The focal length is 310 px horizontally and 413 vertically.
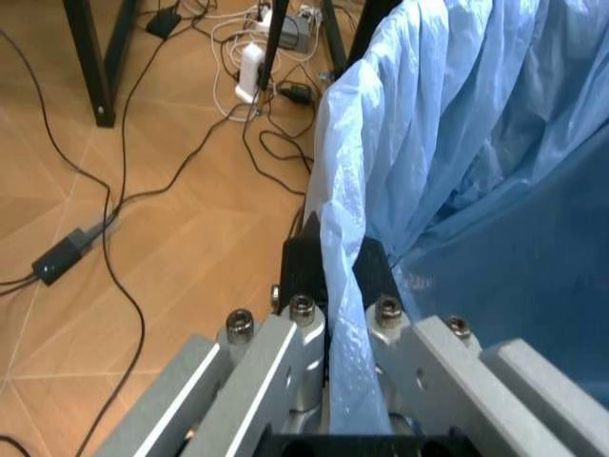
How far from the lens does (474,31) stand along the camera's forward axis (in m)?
0.144

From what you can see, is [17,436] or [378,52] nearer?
[378,52]

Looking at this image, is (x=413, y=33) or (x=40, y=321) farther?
(x=40, y=321)

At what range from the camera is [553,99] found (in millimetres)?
163

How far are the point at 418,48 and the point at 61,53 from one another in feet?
4.916

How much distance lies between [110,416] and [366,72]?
80.7cm

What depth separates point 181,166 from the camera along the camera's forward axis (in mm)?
1050

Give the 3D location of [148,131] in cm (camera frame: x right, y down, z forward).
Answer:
(-54.9, -26.5, 108.9)

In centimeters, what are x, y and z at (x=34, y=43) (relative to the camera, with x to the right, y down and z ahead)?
(-102.8, -53.9, 116.7)

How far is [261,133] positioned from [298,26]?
588 mm

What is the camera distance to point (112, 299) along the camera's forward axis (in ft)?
2.623

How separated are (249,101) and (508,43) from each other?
120.7cm

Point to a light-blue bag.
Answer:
(457, 143)

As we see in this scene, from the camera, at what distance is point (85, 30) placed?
858mm

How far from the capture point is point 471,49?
147mm

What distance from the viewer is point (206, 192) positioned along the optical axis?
3.363 feet

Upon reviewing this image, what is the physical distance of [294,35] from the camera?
1511mm
